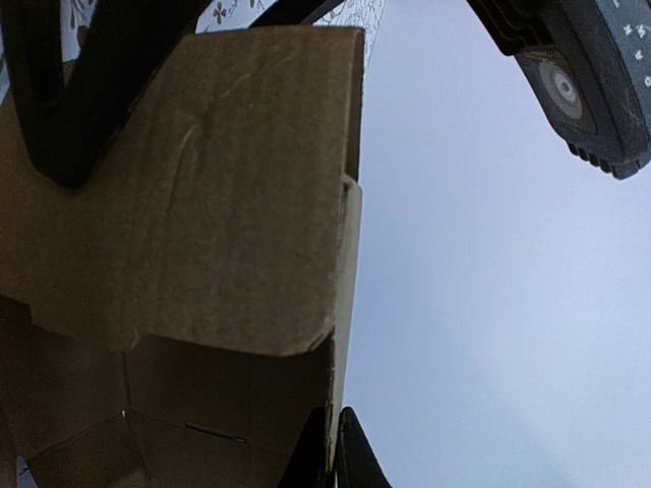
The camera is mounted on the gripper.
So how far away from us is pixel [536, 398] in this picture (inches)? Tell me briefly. From the lens, pixel [536, 398] is about 17.0 in away.
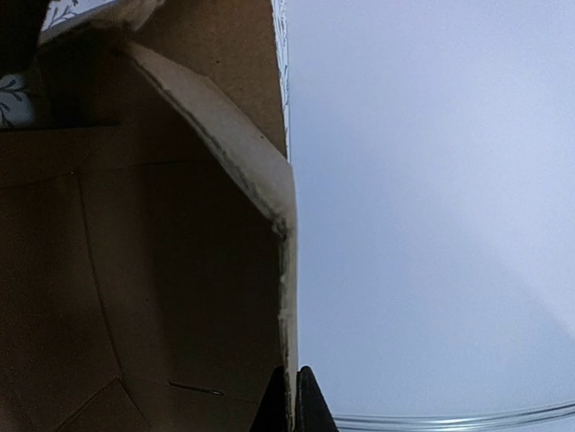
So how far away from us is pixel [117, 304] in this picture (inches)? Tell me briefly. From the lens, pixel [117, 304] is about 5.2 in away.
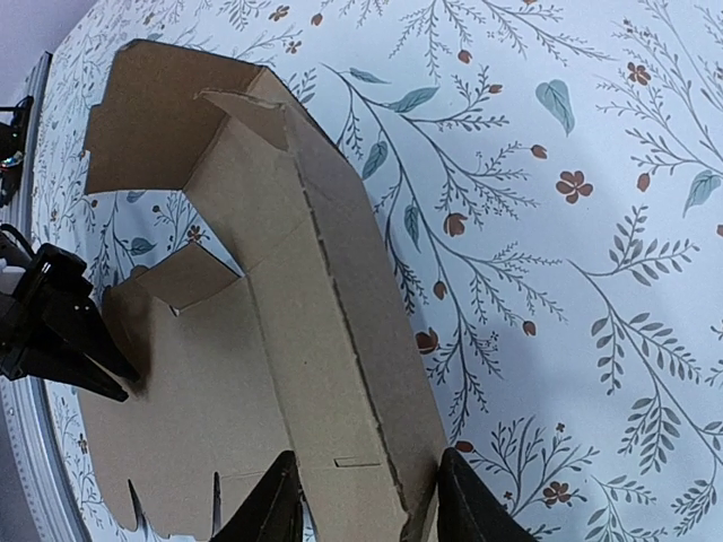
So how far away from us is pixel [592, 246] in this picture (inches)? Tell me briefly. From the lens, pixel [592, 246] is about 6.0 in away.
